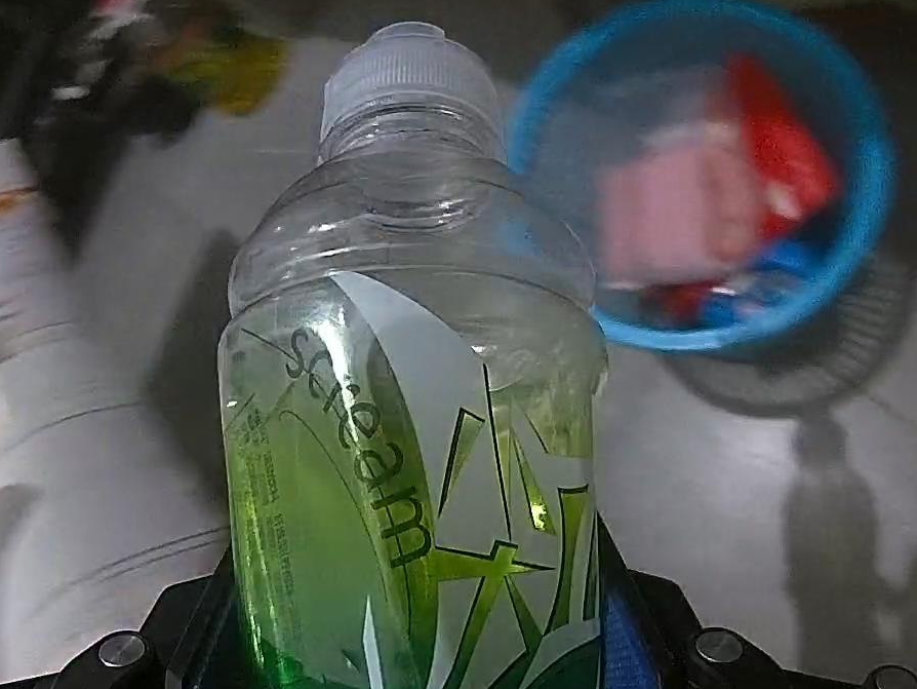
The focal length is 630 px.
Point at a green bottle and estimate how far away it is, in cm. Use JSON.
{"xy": [411, 456], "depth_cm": 8.0}
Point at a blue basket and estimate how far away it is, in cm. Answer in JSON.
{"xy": [869, 189], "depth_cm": 26.6}
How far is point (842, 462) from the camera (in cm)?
42.2
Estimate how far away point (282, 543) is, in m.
0.082
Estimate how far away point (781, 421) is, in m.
0.459
